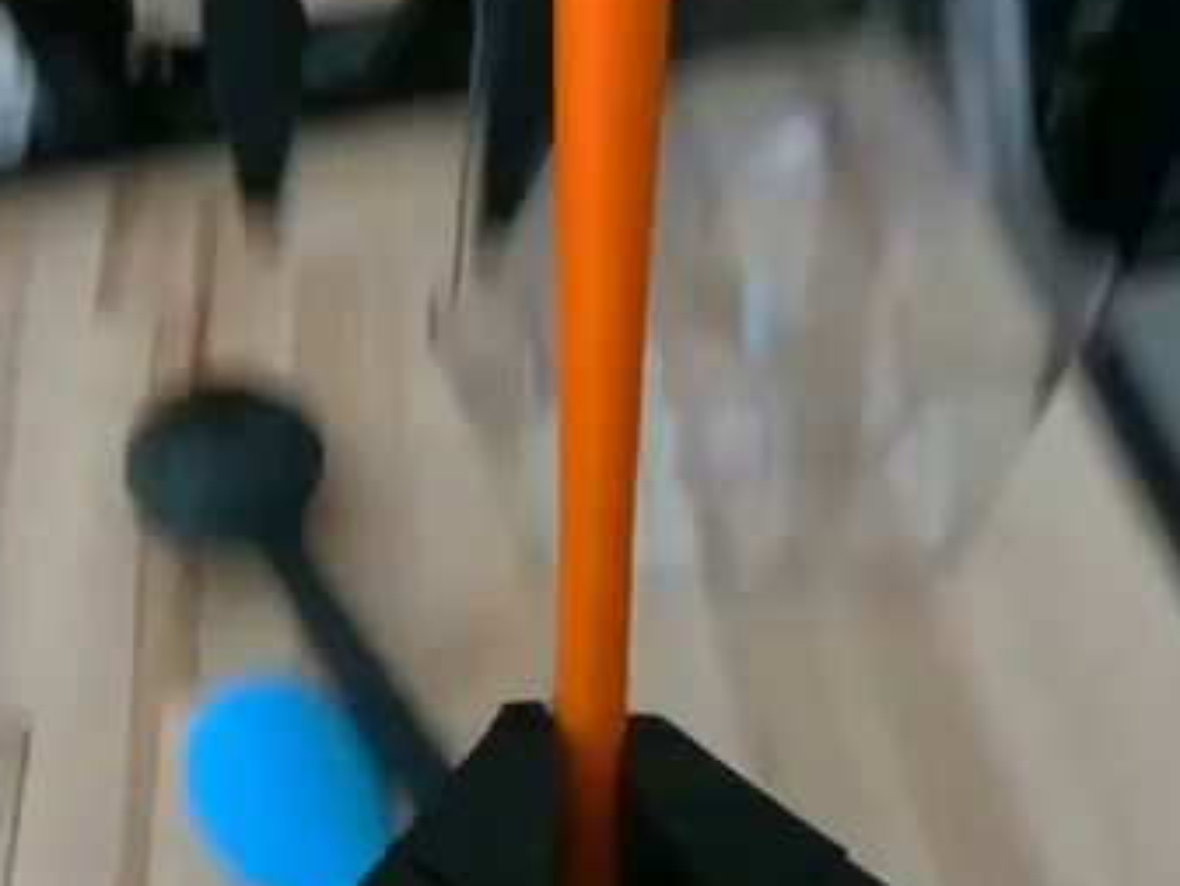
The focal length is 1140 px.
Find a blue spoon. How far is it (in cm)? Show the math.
Pixel: (278, 761)
Endpoints: (208, 843), (364, 742)
Size in the image = sqrt((364 - 208)^2 + (843 - 742)^2) = 186 px
Real size: about 5.5 cm
Distance = focal length * real size / size in the image = 1140 * 5.5 / 186 = 33.7 cm
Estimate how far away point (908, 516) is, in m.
0.36
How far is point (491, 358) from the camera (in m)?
0.43
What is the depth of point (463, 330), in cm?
43.9
